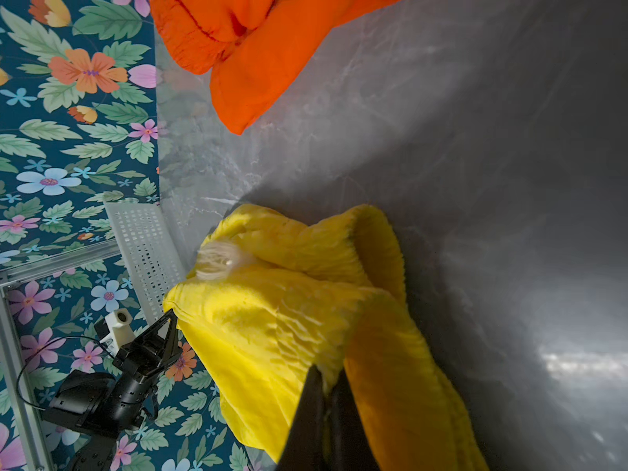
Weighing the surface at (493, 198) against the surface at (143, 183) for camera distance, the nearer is the surface at (493, 198).
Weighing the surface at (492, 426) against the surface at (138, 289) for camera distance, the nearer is the surface at (492, 426).
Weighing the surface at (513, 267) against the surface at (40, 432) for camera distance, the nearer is the surface at (513, 267).
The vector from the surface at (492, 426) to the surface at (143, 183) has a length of 29.7 in.
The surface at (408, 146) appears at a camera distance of 4.4 in.
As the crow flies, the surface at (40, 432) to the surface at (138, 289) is 18.0 in.
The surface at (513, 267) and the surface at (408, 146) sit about 2.3 in from each other.
